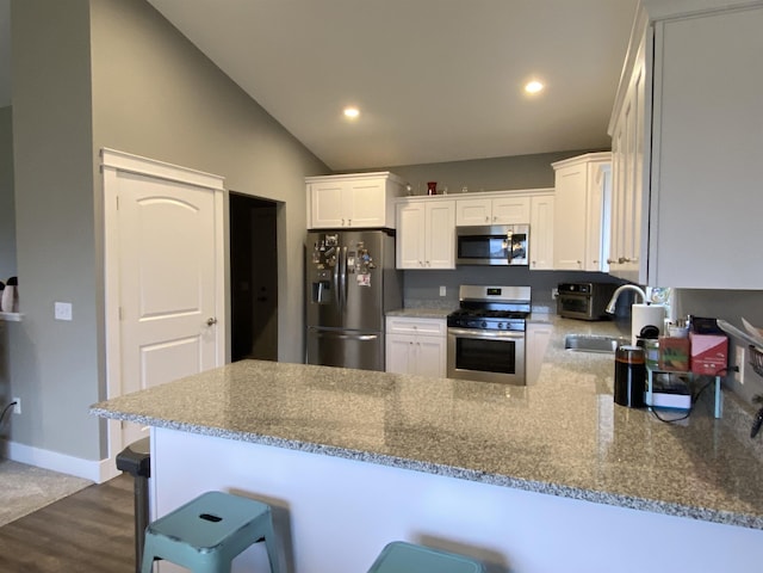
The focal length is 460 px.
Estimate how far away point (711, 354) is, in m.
1.46
